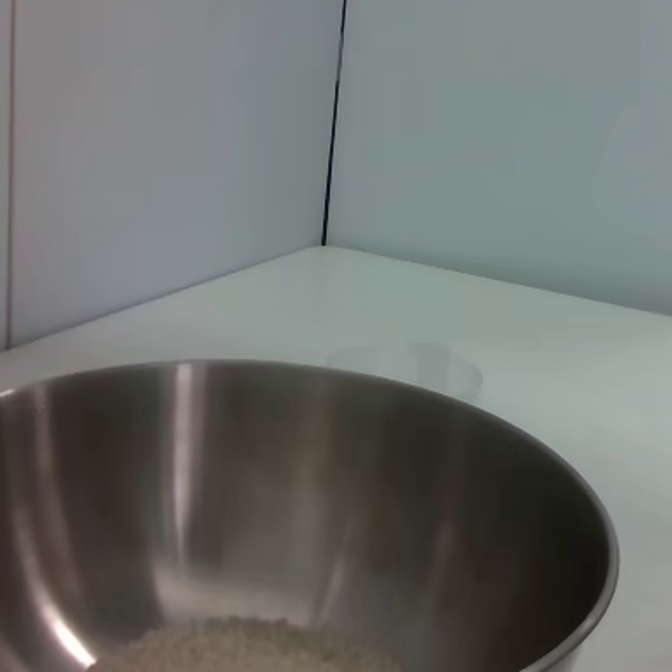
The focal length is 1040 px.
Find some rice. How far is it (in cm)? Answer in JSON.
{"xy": [234, 647], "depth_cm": 38.3}
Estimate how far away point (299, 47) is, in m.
0.905
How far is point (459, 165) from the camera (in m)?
0.967
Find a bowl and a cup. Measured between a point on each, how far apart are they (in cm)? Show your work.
Bowl: pixel (234, 519), depth ≈ 41.6 cm
Cup: pixel (408, 368), depth ≈ 70.0 cm
Offset in the image plane ≈ 7.9 cm
Depth offset = 70.0 − 41.6 = 28.4 cm
Distance = √(offset in the image plane² + depth offset²) = √(7.9² + 28.4²) = 29.5 cm
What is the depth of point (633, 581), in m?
0.459
